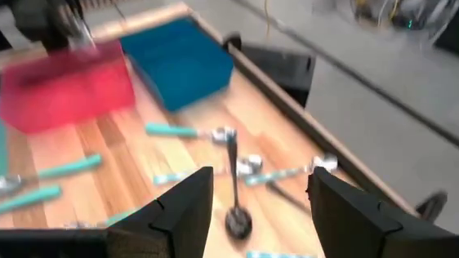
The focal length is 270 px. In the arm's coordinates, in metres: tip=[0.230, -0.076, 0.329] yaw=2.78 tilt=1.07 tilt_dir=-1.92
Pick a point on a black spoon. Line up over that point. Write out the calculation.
Black spoon: pixel (234, 193)
Where the gripper would land: below the picture
Offset right in the picture ≈ -0.014 m
Offset up in the picture ≈ 0.169 m
Picture right, in the arm's axes = (cos(yaw), sin(yaw)) = (cos(2.78), sin(2.78)) = (-0.935, 0.354)
Picture up, in the arm's axes = (-sin(yaw), cos(yaw)) = (-0.354, -0.935)
Move = offset right × picture right + offset up × picture up = -0.014 × (-0.935, 0.354) + 0.169 × (-0.354, -0.935) = (-0.047, -0.163) m
Target = tip + move = (0.230, -0.076) + (-0.047, -0.163) = (0.183, -0.239) m
Length of the move = √((-0.047)² + (-0.163)²) = 0.170 m
Lined up before the move (within 0.02 m)? 0.170 ≥ 0.02, so no
